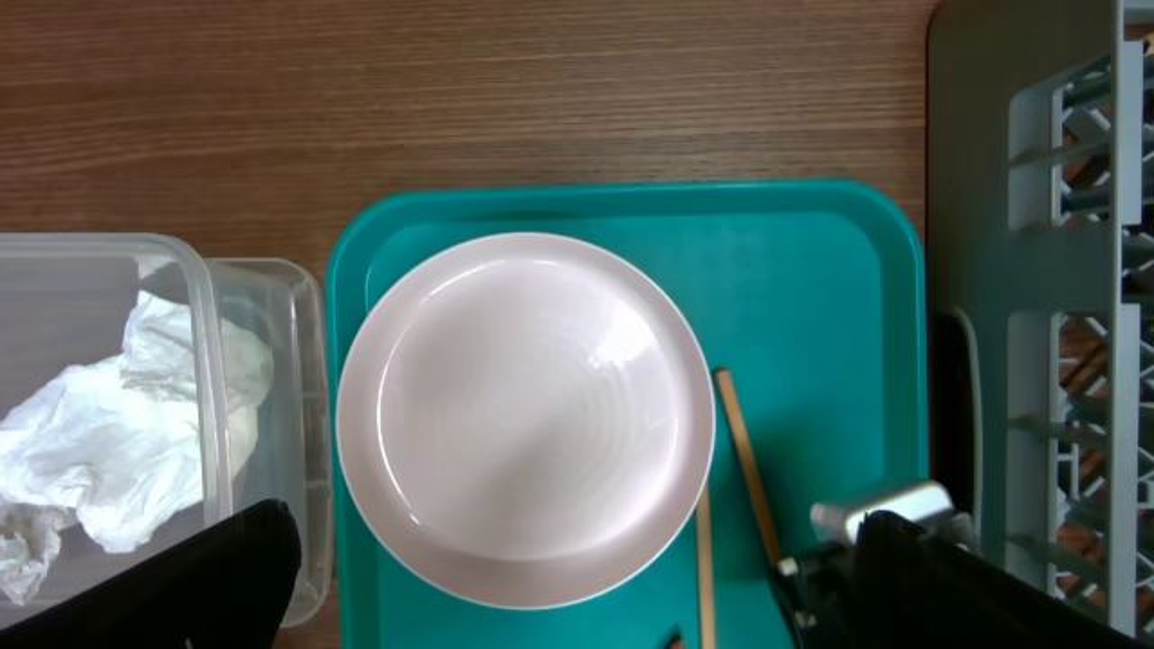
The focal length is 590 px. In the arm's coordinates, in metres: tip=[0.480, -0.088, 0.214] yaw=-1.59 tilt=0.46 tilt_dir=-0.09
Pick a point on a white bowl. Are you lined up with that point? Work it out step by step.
White bowl: at (527, 397)
Where the gripper would land: (563, 390)
Error right in the picture ≈ -0.019 m
Error up in the picture ≈ -0.004 m
Picture right, in the arm's axes = (cos(yaw), sin(yaw)) = (cos(-1.59), sin(-1.59)) = (-0.019, -1.000)
Picture up, in the arm's axes = (-sin(yaw), cos(yaw)) = (1.000, -0.019)
Move = error right · picture right + error up · picture up = -0.019 · (-0.019, -1.000) + (-0.004) · (1.000, -0.019) = (-0.004, 0.019) m
Target = tip + move = (0.480, -0.088) + (-0.004, 0.019) = (0.476, -0.069) m
Length of the move = √((-0.004)² + 0.019²) = 0.019 m
Lined up (within 0.02 m)? 0.019 < 0.02, so yes
